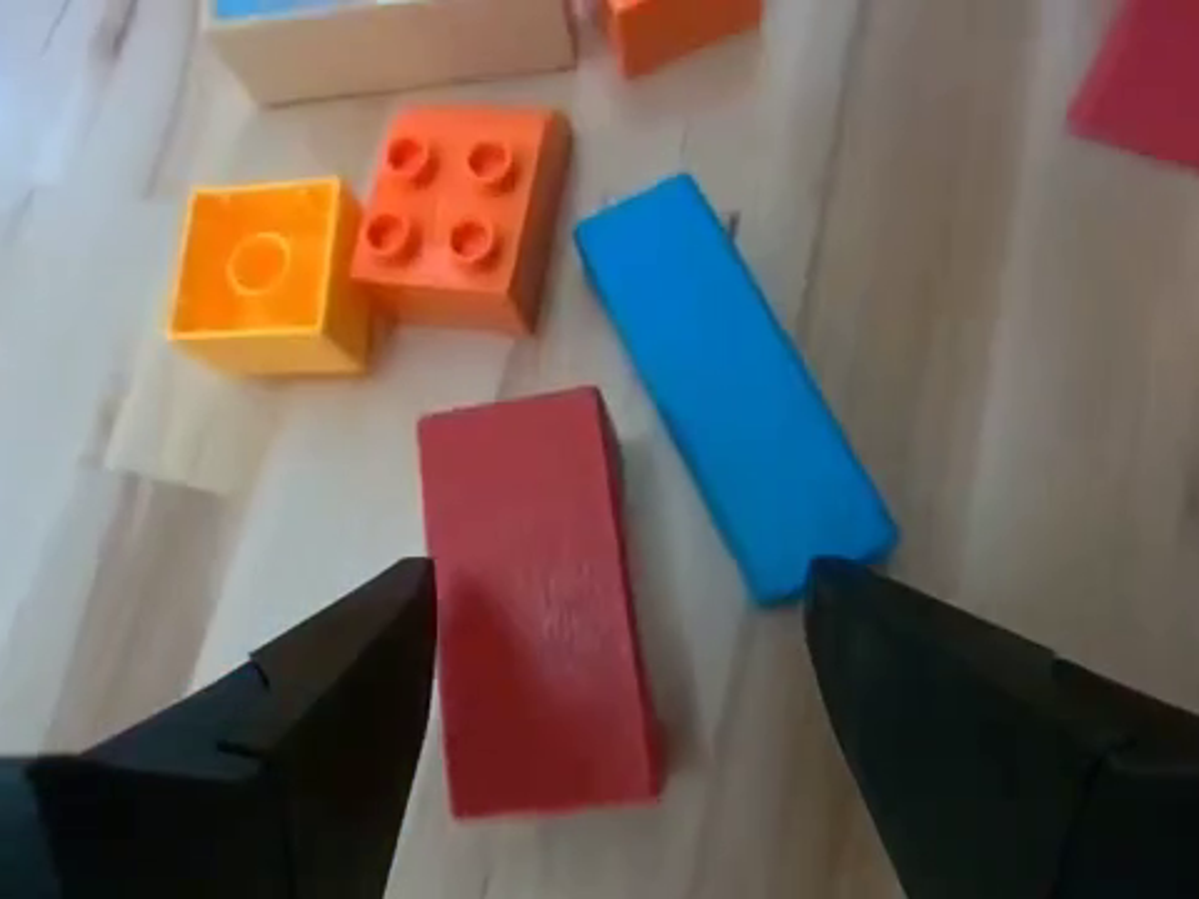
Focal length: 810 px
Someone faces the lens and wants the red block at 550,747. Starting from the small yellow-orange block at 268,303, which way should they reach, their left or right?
Left.
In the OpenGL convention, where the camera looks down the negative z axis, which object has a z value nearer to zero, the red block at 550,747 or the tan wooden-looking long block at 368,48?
The red block.
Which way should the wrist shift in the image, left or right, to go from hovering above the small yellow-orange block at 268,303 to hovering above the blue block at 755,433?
Right.
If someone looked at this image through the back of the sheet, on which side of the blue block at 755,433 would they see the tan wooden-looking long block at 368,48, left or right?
Right.
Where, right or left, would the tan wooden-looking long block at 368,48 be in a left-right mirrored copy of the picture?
Right.
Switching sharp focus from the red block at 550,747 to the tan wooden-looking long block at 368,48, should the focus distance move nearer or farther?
Farther.
